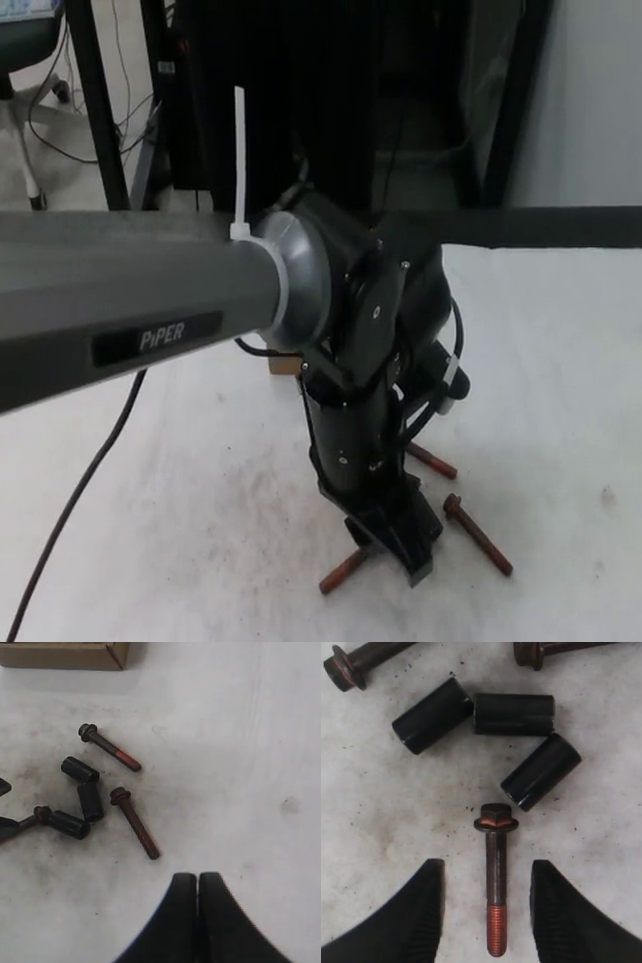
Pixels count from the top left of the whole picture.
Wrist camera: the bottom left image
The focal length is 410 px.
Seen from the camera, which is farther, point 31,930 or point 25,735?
point 25,735

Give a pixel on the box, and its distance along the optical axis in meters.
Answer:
[56,655], 0.435 meters

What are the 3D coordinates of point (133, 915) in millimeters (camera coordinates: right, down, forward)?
(-22, 98, 359)

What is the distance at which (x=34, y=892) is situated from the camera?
0.392 metres

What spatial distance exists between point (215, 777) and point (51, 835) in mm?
166

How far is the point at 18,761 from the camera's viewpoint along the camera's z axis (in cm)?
44.1

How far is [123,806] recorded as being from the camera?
382 mm

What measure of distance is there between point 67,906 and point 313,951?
0.699 ft

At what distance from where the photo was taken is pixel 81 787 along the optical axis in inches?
15.48

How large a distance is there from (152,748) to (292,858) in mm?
169

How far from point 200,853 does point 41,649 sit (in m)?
0.265

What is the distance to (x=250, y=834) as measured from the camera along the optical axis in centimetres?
35.0

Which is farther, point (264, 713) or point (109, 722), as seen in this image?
point (109, 722)

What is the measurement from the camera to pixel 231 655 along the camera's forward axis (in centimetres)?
40.8

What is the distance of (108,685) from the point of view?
0.439m

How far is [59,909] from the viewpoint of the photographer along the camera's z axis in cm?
38.1

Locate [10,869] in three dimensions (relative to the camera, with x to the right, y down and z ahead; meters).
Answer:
(-0.141, 0.063, 0.406)

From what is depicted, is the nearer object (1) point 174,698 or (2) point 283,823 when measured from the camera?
(2) point 283,823
